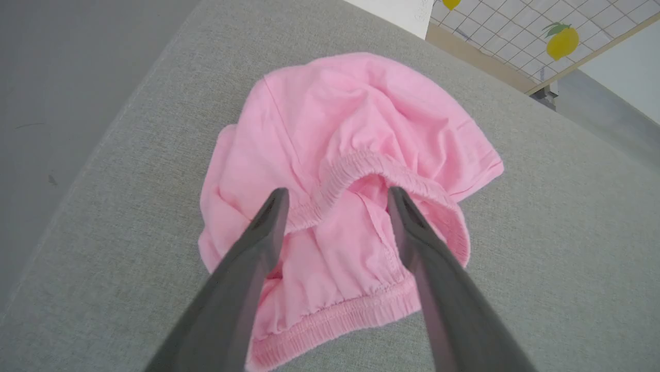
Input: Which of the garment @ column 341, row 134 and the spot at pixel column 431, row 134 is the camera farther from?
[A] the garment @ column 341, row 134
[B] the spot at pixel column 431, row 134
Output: B
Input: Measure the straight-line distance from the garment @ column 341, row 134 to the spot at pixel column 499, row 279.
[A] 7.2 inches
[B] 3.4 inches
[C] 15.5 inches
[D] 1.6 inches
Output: A
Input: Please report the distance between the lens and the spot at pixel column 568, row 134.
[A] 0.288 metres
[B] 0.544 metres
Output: A
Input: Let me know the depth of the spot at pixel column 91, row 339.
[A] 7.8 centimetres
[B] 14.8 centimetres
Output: B
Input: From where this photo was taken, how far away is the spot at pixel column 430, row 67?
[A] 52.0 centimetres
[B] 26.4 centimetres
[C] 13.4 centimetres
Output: B
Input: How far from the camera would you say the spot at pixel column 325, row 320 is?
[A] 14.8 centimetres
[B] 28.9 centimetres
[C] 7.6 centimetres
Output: A
